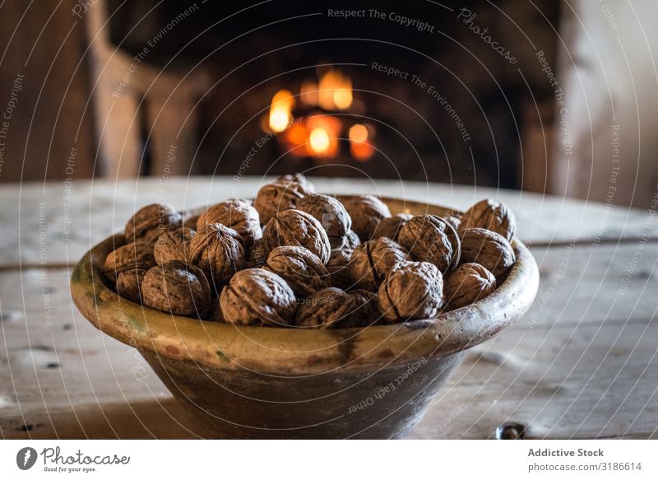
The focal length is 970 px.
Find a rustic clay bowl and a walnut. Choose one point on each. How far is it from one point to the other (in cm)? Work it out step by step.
Rustic clay bowl: at (304, 357), depth ≈ 46.4 cm
Walnut: at (258, 299), depth ≈ 49.0 cm
Difference in the image plane ≈ 3.5 cm
Depth difference = 49.0 − 46.4 = 2.6 cm
Straight-line distance = √(difference in the image plane² + depth difference²) = √(3.5² + 2.6²) = 4.4 cm
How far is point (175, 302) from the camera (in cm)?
50.1
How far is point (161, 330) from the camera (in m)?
0.484
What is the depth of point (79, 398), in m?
0.609
